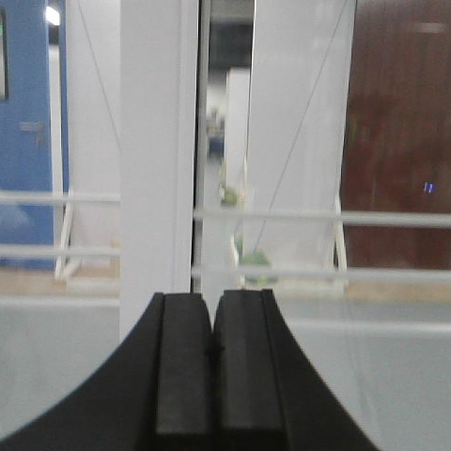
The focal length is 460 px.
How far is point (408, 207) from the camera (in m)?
0.55
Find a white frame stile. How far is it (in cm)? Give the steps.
Pixel: (157, 160)
Edge pixels: (122, 169), (193, 169)
Span in the image = 193 − 122 = 71 px
Physical span ≈ 7.2 cm
Depth = focal length × physical span / span in the image = 460 × 7.2 / 71 = 46.6 cm
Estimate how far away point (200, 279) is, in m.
0.51
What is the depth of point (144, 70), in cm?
48.1
